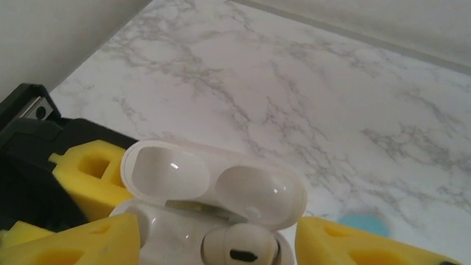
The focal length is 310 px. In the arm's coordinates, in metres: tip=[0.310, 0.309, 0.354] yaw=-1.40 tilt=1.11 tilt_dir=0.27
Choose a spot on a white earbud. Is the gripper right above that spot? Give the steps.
White earbud: at (241, 250)
Where the gripper would land: (222, 229)
Gap right in the picture: about 0.006 m
Gap up in the picture: about -0.007 m
Picture right, in the arm's axes = (cos(yaw), sin(yaw)) = (cos(-1.40), sin(-1.40)) = (0.170, -0.985)
Picture up, in the arm's axes = (-sin(yaw), cos(yaw)) = (0.985, 0.170)
Move = gap right * picture right + gap up * picture up = 0.006 * (0.170, -0.985) + (-0.007) * (0.985, 0.170) = (-0.006, -0.007) m
Goal = tip + move = (0.310, 0.309) + (-0.006, -0.007) = (0.304, 0.302) m
Distance to move = sqrt((-0.006)^2 + (-0.007)^2) = 0.009 m
Lined up (within 0.02 m)? 0.009 < 0.02, so yes
